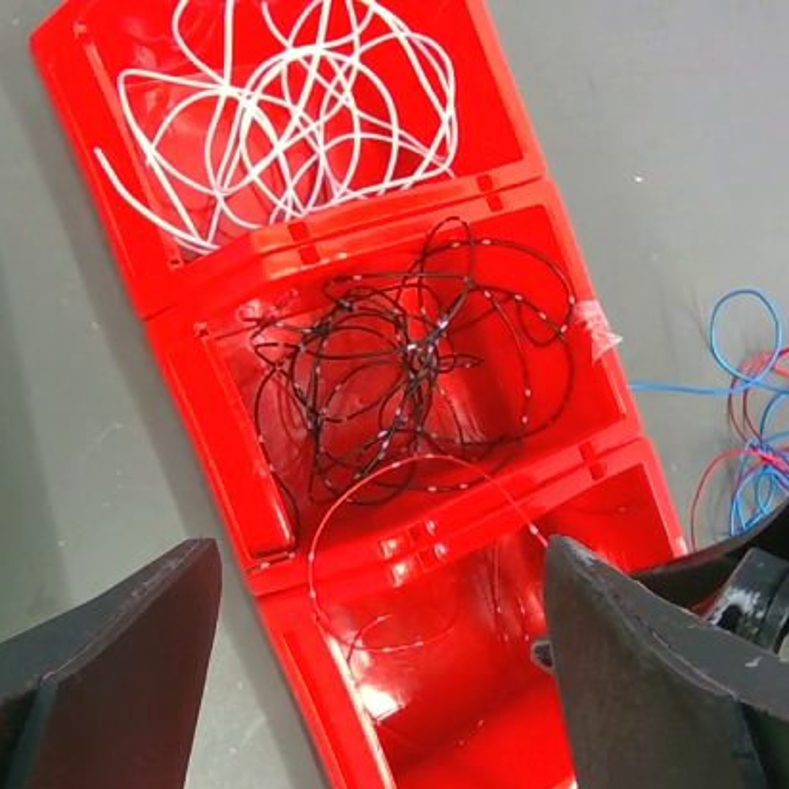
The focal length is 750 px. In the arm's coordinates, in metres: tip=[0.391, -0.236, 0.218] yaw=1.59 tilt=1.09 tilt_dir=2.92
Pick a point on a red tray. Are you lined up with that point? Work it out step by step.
Red tray: pixel (87, 39)
Spot straight below the gripper: (199, 575)
Error right in the image ≈ -0.061 m
Error up in the image ≈ 0.202 m
Image right, in the arm's axes = (cos(yaw), sin(yaw)) = (cos(1.59), sin(1.59)) = (-0.019, 1.000)
Image up, in the arm's axes = (-sin(yaw), cos(yaw)) = (-1.000, -0.019)
Move = error right · image right + error up · image up = -0.061 · (-0.019, 1.000) + 0.202 · (-1.000, -0.019) = (-0.201, -0.065) m
New position = tip + move = (0.391, -0.236) + (-0.201, -0.065) = (0.190, -0.301) m
Distance to move = √((-0.201)² + (-0.065)²) = 0.211 m
Lined up (within 0.02 m)? 0.211 ≥ 0.02, so no
